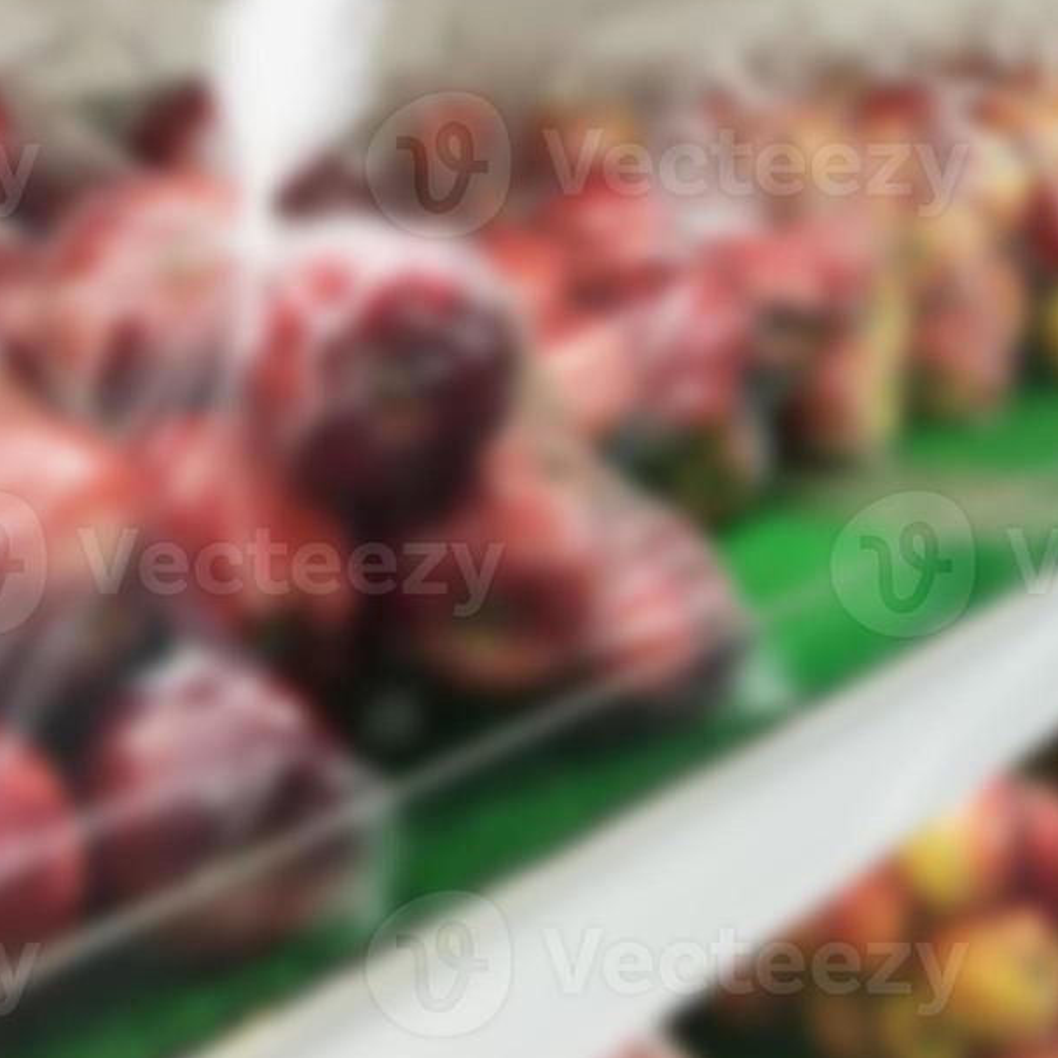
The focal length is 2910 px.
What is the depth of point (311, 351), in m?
0.813
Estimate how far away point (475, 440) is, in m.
0.825
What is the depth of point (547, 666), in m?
0.830
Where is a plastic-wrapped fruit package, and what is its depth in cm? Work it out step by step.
Location: (381, 440)
Edge pixels: (53, 248), (730, 638)
Apparent size = √((730 − 53)² + (638 − 248)²) = 781 px
True size ≈ 22.0 cm
Depth = focal length × true size / apparent size = 2910 × 22.0 / 781 = 82.0 cm
